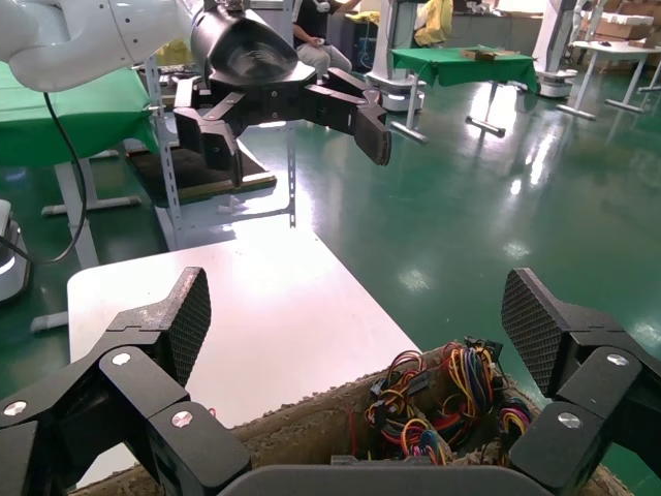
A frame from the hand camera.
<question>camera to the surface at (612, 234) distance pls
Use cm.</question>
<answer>264.5</answer>
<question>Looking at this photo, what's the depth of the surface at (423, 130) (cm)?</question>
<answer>404.3</answer>
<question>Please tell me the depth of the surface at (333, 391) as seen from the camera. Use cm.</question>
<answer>40.5</answer>
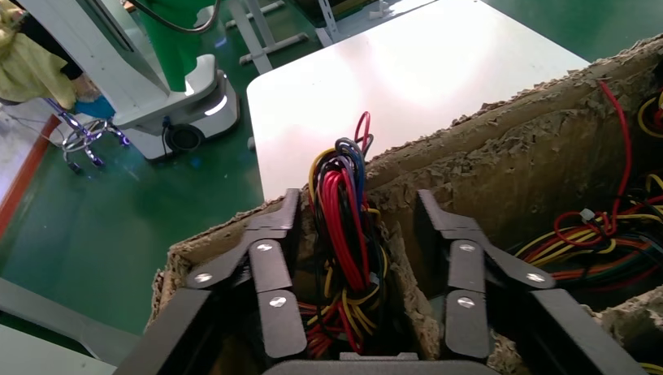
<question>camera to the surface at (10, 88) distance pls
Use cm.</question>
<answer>171.5</answer>
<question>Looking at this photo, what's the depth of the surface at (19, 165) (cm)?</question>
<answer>240.9</answer>
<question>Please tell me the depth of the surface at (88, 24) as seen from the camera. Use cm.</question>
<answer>150.1</answer>
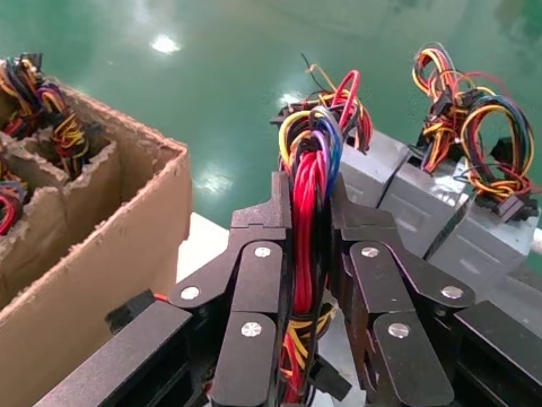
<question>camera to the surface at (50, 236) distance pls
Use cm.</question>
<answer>48.5</answer>
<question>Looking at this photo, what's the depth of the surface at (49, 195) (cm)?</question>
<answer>46.9</answer>
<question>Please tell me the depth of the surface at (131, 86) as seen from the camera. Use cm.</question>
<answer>221.3</answer>
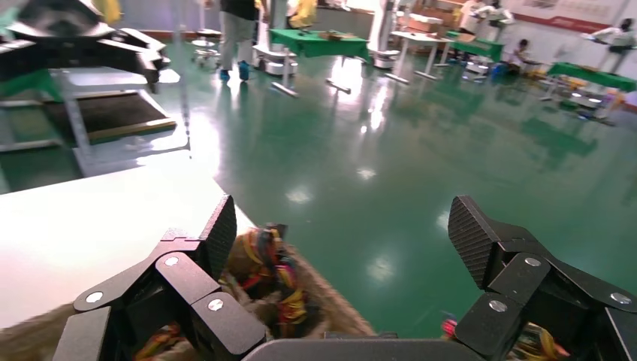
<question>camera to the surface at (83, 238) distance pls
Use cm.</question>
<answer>78.3</answer>
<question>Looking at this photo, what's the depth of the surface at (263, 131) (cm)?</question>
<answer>299.8</answer>
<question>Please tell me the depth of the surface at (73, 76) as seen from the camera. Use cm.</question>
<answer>144.8</answer>
